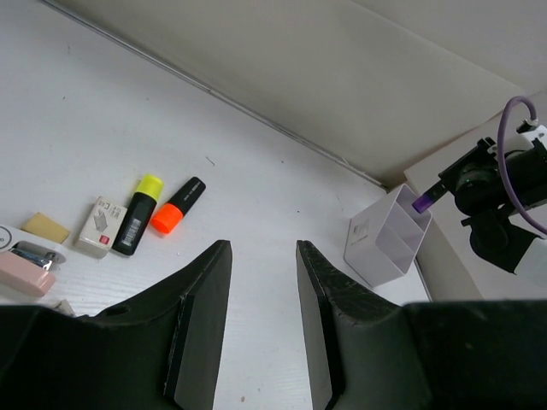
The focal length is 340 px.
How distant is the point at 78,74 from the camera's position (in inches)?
16.68

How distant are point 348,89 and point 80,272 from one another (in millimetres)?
594

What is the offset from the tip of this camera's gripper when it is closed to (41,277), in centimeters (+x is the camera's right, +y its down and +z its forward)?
(-18.2, 3.8, 11.6)

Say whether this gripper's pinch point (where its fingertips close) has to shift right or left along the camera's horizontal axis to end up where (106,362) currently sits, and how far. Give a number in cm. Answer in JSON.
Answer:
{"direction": "left", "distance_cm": 1.9}

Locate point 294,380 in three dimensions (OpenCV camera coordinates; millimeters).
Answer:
(23, 210, 409)

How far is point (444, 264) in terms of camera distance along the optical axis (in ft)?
2.78

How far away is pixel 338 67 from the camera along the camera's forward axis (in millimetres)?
644

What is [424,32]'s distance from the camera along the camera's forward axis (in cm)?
60.7

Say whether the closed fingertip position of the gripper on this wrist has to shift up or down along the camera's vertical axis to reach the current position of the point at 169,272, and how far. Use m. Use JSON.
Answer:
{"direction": "down", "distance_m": 0.053}

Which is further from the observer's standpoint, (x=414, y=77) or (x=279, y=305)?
(x=414, y=77)

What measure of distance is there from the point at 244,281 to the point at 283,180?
0.797 ft

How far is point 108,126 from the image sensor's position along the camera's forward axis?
41.4 cm

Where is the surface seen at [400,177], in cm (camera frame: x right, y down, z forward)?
(37.0, -9.7, 99.0)

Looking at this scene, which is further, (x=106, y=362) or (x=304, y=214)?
(x=304, y=214)

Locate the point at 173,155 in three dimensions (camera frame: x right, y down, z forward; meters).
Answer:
(-0.142, -0.075, 0.463)

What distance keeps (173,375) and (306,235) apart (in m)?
0.52

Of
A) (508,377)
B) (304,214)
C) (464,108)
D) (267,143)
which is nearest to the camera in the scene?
(508,377)

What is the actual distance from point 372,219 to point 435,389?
0.63 metres

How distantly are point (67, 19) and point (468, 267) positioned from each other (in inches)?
35.95

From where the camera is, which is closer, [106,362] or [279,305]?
[106,362]

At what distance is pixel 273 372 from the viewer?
1.297ft

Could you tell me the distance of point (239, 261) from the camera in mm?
446

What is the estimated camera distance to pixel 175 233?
40.1 centimetres

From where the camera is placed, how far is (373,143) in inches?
33.47

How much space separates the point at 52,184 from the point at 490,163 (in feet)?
1.88

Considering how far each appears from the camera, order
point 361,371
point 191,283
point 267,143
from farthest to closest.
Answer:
point 267,143 > point 191,283 > point 361,371

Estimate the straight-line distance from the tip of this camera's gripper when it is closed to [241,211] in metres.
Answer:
0.35
